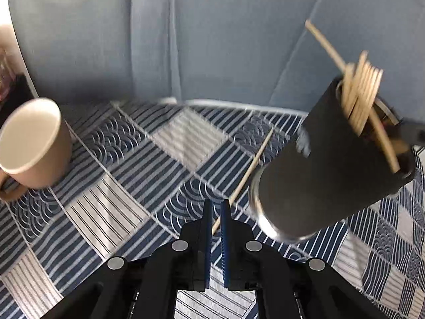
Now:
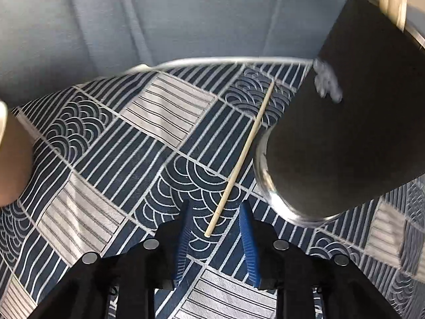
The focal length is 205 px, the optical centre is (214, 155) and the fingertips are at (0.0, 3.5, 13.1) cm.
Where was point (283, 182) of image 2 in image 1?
[269, 206]
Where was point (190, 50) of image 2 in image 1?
[212, 93]
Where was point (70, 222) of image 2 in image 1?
[99, 212]
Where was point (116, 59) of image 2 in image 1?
[152, 88]
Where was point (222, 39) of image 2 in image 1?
[238, 89]
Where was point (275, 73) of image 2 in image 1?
[275, 122]
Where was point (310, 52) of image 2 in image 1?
[307, 106]
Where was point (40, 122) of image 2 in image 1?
[79, 126]
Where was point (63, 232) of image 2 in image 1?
[91, 219]
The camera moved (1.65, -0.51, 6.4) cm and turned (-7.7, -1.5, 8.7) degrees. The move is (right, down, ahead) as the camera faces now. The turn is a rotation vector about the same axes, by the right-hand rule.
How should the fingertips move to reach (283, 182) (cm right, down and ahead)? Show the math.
Match in image 1: (269, 206)
Lens distortion: small
Without the rotation = (269, 206) rotated by (7.7, 1.5, -8.7) degrees = (278, 169)
Disparity in y = 169 - 182 = -13 px
Pixels from centre = 169 - 155 = 14 px
Depth = (focal length · move down - pixels from centre · move ahead) / disparity = (205 · (-0.51) - 14 · 6.4) / (-13) = (-104.55 - 89.6) / (-13) = -194.15 / (-13) = 14.9 cm
Right of the camera ≈ 5.3 cm
Down from the camera ≈ 2.1 cm
Offset = (right, down, depth) - fingertips = (5.3, 2.1, 14.9) - (0.0, 3.5, 13.1) = (5.3, -1.4, 1.8) cm
Is that point where the fingertips would close? no
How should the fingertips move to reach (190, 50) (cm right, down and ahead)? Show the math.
Match in image 1: (212, 93)
Lens distortion: too large to triangulate
Estimated depth ≈ 21.6 cm
Right of the camera ≈ -2.8 cm
Down from the camera ≈ -12.3 cm
Offset = (right, down, depth) - fingertips = (-2.8, -12.3, 21.6) - (0.0, 3.5, 13.1) = (-2.8, -15.8, 8.5) cm
Is that point where the fingertips would close? no
